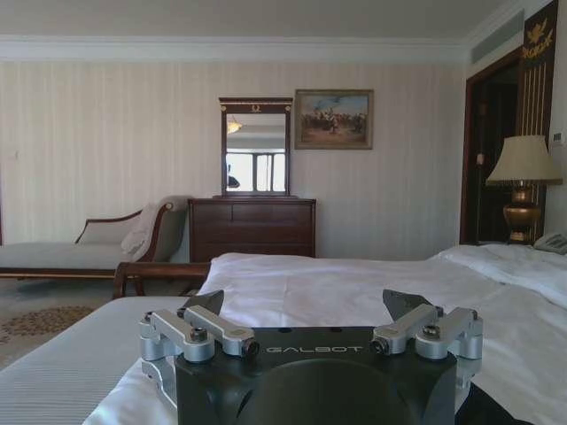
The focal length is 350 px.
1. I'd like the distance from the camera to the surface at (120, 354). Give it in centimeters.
roughly 103.5cm
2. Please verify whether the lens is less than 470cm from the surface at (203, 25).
yes
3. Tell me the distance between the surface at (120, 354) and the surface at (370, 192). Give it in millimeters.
roughly 3003mm
